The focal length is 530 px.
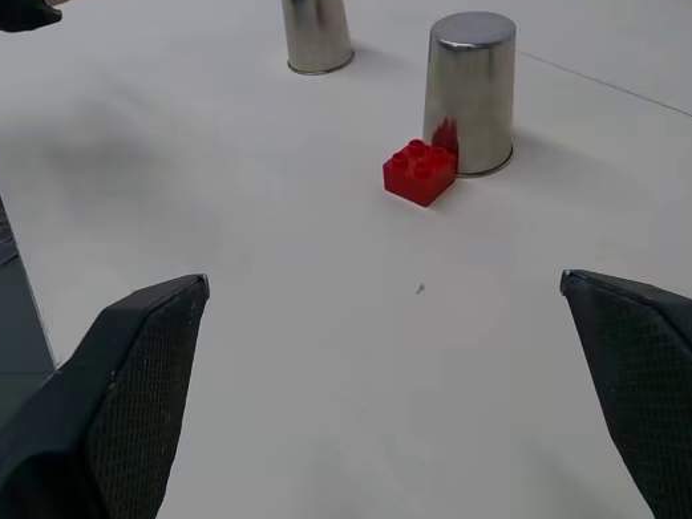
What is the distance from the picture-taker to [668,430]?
73mm

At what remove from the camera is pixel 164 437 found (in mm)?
78

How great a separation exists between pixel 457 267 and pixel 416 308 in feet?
0.107

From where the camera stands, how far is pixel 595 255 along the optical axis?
24.9cm

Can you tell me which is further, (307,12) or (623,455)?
(307,12)

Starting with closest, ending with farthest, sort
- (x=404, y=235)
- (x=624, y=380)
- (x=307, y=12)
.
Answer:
(x=624, y=380) → (x=404, y=235) → (x=307, y=12)

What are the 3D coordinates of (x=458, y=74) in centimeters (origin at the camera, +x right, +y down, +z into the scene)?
(5.9, -9.7, 27.3)

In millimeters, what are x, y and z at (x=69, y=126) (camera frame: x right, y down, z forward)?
(-218, -105, 402)

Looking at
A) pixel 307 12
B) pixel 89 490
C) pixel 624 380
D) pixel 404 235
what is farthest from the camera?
pixel 307 12

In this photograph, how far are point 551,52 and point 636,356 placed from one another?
37.3 centimetres

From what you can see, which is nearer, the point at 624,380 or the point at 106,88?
the point at 624,380

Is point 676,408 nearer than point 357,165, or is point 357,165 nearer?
point 676,408

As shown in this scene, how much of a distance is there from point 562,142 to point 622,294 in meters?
0.253

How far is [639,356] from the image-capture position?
3.13 inches

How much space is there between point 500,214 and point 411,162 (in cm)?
5.6

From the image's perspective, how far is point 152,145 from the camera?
367mm

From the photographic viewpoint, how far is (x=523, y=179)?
0.292 m

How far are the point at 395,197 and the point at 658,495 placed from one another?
230 millimetres

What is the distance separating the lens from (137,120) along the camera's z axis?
395 mm

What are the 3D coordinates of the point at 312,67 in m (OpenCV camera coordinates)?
(-0.027, -0.154, 0.413)

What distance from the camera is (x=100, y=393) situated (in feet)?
0.199

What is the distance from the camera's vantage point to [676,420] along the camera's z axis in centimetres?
7.1
